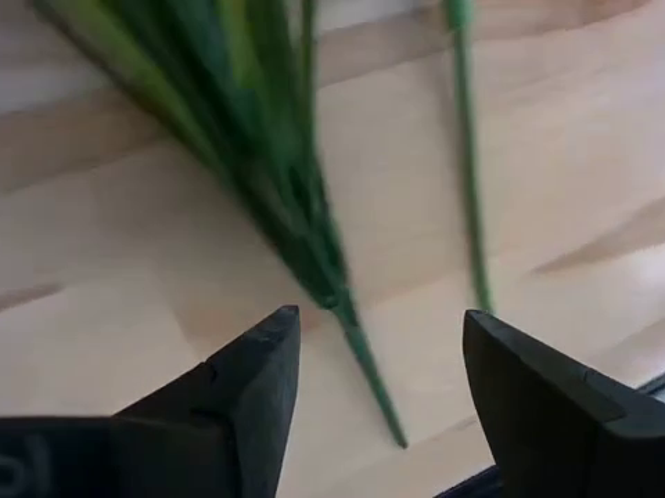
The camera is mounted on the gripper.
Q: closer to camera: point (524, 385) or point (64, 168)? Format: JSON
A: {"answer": "point (524, 385)"}
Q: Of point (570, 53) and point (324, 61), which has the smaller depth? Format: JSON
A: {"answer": "point (324, 61)"}
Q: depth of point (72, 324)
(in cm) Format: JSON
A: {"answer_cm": 12.4}
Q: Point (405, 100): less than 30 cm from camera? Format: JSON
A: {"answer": true}
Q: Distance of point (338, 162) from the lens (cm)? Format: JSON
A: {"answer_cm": 13.0}
